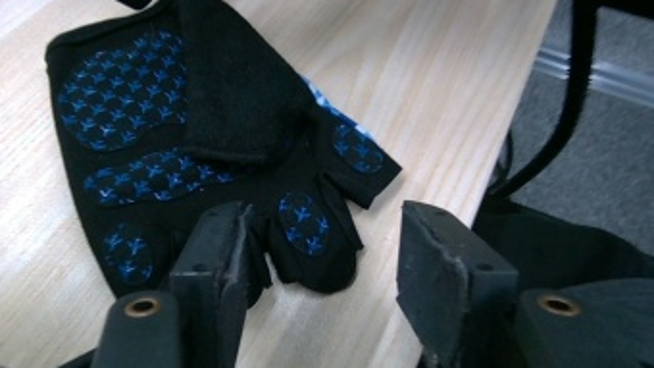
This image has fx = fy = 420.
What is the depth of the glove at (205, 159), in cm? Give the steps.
Physical span ≈ 8.4 cm
Edges: (78, 208), (337, 110)
Apparent span = √((337 - 78)² + (208 - 110)²) = 277 px
Depth = focal length × physical span / apparent span = 420 × 8.4 / 277 = 12.7 cm
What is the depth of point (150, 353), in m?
0.056
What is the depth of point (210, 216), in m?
0.090
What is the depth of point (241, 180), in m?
0.126
